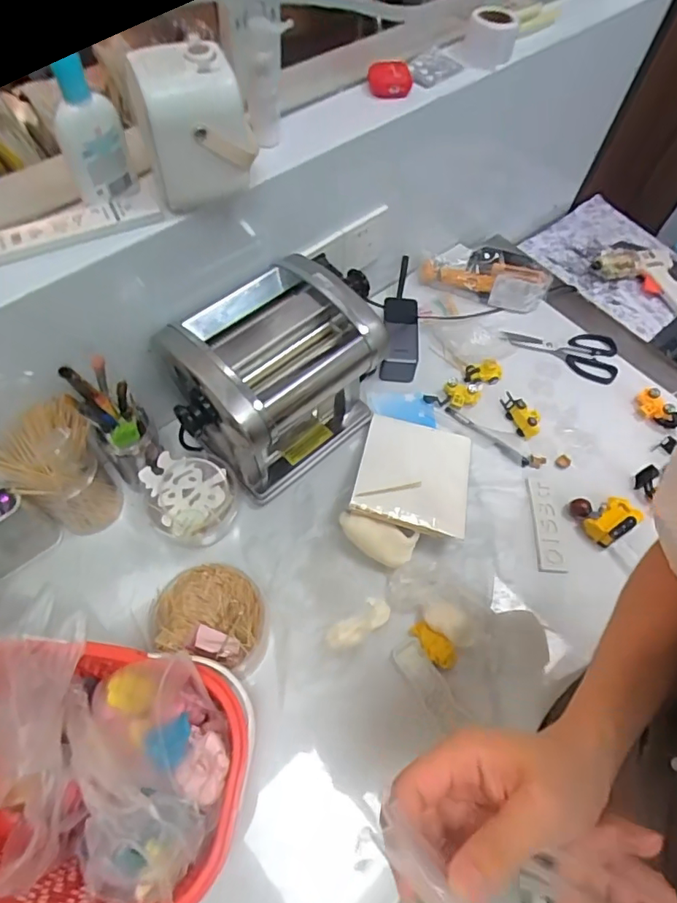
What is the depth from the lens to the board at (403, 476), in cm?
70.8
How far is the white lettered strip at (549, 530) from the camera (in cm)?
70.3
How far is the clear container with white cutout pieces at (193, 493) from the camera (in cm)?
67.2
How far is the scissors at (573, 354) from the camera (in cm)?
84.9
